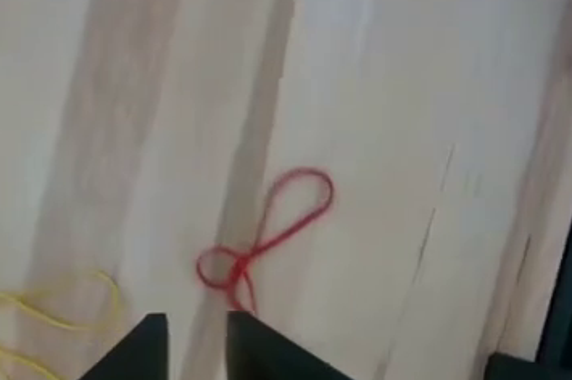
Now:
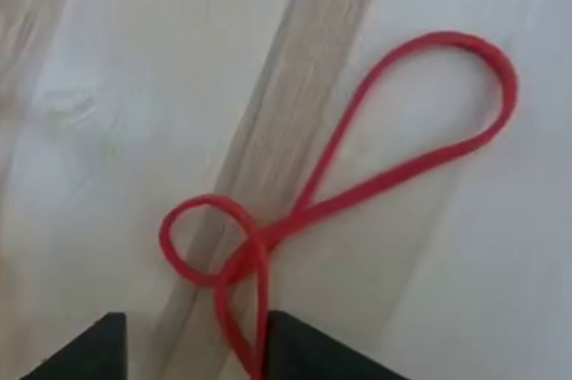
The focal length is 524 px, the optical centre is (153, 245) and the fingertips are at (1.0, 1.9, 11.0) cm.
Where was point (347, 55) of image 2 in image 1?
[262, 177]
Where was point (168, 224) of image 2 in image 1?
[198, 263]
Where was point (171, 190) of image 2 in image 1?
[197, 247]
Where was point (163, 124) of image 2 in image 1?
[186, 214]
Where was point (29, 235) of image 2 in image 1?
[134, 276]
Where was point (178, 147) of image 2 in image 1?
[193, 223]
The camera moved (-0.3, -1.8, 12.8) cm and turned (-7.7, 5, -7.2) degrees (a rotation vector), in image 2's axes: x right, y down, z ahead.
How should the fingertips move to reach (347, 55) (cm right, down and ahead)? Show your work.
In image 1: (262, 177)
Lens distortion: small
With the camera's turn undone = (262, 177) rotated by (7.7, -5, 7.2) degrees = (229, 117)
Disparity in x = 229 − 347 = -118 px
Pixels from centre = 229 − 153 = 76 px
Depth = (focal length × move right − pixels from centre × move ahead) ÷ disparity = (524 × (-0.3) − 76 × 12.8) ÷ (-118) = (-157.2 − 972.8) ÷ (-118) = -1130 ÷ (-118) = 9.6 cm
Right of the camera = (x − centre x) × depth ÷ focal length = (347 − 153) × 9.6 ÷ 524 = 3.6 cm
Down from the camera = (y − centre y) × depth ÷ focal length = (55 − 245) × 9.6 ÷ 524 = -3.5 cm
Offset = (right, down, depth) − fingertips = (3.6, -3.5, 9.6) − (1.0, 1.9, 11.0) = (2.6, -5.4, -1.4) cm
If I closed now, would that point be between the fingertips? no
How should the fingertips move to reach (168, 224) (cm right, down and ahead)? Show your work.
In image 1: (198, 263)
Lens distortion: small
With the camera's turn undone = (198, 263) rotated by (7.7, -5, 7.2) degrees = (154, 195)
Disparity in y = 195 − 224 = -29 px
Pixels from centre = 195 − 245 = -50 px
Depth = (focal length × move down − pixels from centre × move ahead) ÷ disparity = (524 × (-1.8) − (-50) × 12.8) ÷ (-29) = (-943.2 − (-640)) ÷ (-29) = -303.2 ÷ (-29) = 10.5 cm
Right of the camera = (x − centre x) × depth ÷ focal length = (168 − 153) × 10.5 ÷ 524 = 0.3 cm
Down from the camera = (y − centre y) × depth ÷ focal length = (224 − 245) × 10.5 ÷ 524 = -0.4 cm
Offset = (right, down, depth) − fingertips = (0.3, -0.4, 10.5) − (1.0, 1.9, 11.0) = (-0.7, -2.3, -0.5) cm
If I closed now, would that point be between the fingertips? no
